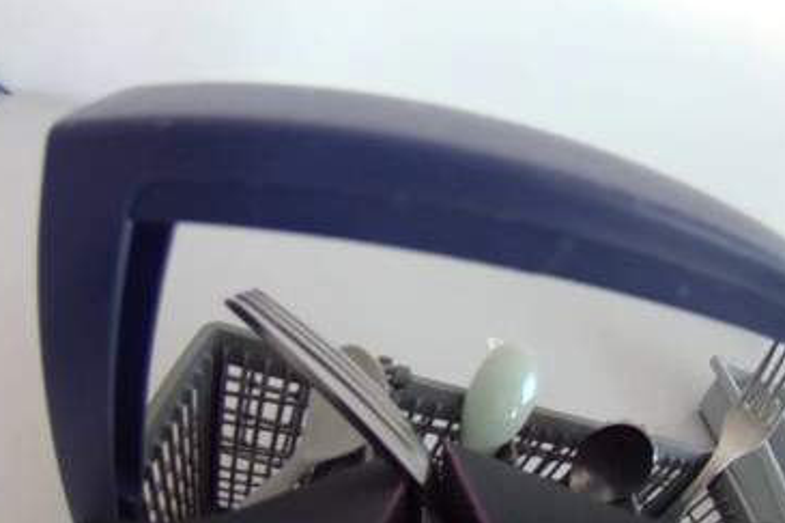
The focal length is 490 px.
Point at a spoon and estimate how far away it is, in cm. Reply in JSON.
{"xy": [502, 394], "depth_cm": 15.4}
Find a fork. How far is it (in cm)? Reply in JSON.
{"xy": [760, 405], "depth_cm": 18.6}
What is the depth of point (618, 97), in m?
0.543
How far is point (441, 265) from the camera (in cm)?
48.8
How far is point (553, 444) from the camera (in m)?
0.170
